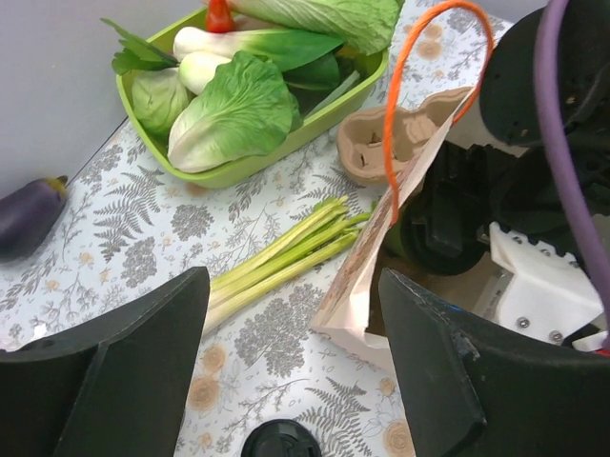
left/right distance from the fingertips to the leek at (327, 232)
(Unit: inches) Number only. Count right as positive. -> 1.5
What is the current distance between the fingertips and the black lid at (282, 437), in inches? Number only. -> 13.5
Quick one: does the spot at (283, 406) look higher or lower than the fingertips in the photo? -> lower
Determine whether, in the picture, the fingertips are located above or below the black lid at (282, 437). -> above
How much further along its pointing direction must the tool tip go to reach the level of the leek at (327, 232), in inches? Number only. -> 9.0
